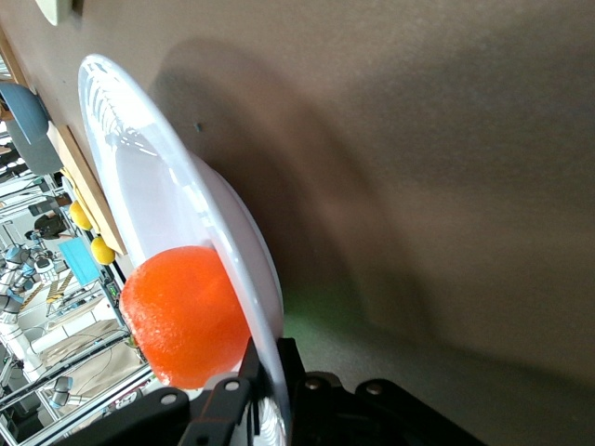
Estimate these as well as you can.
Q: Relative to the camera, is the orange seen at 181,316 farther off than the plate seen at 152,200?
[a] Yes
[b] No
A: b
Q: From the camera's point of view, how much farther is the spot at 322,157 than the spot at 517,53?
[a] 5.3 cm
[b] 2.4 cm
[c] 1.1 cm
A: a
Q: Give an estimate of the distance between the plate seen at 152,200 and the orange seen at 181,316.
[a] 21.6 cm
[b] 4.6 cm
[c] 10.0 cm
[d] 2.1 cm
A: c
Q: Along the viewing direction, how far away is the spot at 337,424?
[a] 5.9 cm
[b] 9.4 cm
A: b
